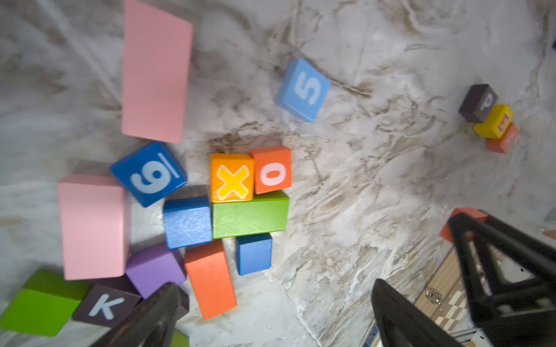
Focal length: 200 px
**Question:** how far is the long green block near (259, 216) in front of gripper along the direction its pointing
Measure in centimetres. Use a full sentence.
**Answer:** Projected onto the approach axis, the distance from the fingertips to the long green block near (259, 216) comes to 6.1 centimetres.

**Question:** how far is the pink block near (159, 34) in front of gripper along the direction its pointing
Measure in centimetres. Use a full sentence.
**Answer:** Projected onto the approach axis, the distance from the fingertips to the pink block near (159, 34) comes to 5.6 centimetres.

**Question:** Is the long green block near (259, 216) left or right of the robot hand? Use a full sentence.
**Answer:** Relative to the end effector, the long green block near (259, 216) falls on the left.

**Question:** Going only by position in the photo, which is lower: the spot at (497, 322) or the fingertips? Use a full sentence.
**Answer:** In the photo, the spot at (497, 322) appears lower than the fingertips.

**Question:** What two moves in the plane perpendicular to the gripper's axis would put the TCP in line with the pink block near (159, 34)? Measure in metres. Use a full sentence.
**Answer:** The sideways and vertical offset from the gripper's axis to the pink block near (159, 34) is 0.058 metres left and 0.105 metres up.

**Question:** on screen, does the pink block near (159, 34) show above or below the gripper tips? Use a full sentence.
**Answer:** The pink block near (159, 34) appears above the gripper tips in the photo.

